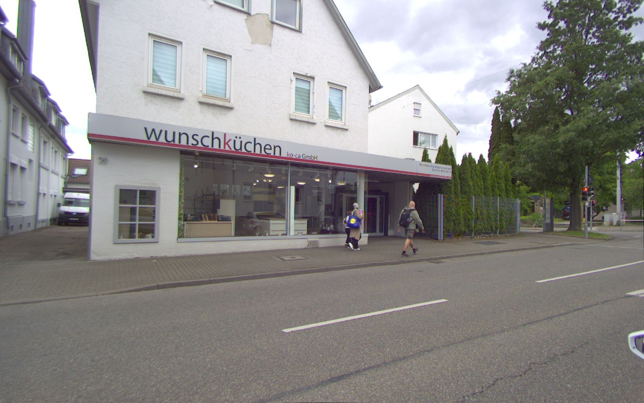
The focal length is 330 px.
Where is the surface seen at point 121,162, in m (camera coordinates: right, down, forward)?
(-5.45, -1.07, 8.85)

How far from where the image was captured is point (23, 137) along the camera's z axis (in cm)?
1726

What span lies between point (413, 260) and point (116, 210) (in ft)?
28.5

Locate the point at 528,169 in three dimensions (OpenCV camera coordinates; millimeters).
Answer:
(13566, -2186, 21995)

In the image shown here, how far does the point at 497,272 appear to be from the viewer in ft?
26.0

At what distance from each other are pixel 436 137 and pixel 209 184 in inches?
1018

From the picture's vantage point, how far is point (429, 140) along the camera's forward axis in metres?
33.0

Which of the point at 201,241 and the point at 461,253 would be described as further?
the point at 461,253

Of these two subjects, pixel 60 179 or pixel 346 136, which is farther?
pixel 60 179

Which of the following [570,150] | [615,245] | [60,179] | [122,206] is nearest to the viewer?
[122,206]

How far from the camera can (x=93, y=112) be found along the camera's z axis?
26.5 ft

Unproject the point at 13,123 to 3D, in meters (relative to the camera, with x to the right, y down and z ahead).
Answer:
(-14.87, -3.68, 15.79)

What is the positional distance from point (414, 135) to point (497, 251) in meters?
26.1

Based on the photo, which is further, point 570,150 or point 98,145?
point 570,150

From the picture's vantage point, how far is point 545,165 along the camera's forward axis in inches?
872

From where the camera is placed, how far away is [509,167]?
2226 centimetres

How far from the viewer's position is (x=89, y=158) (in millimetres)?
8397

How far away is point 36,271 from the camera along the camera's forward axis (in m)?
7.06

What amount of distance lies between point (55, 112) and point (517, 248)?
116 feet

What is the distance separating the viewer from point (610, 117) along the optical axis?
23234 mm

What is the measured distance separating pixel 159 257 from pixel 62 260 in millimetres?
2130

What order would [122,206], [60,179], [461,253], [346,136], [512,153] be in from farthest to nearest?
1. [60,179]
2. [512,153]
3. [346,136]
4. [461,253]
5. [122,206]

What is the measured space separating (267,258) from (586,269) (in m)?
8.44
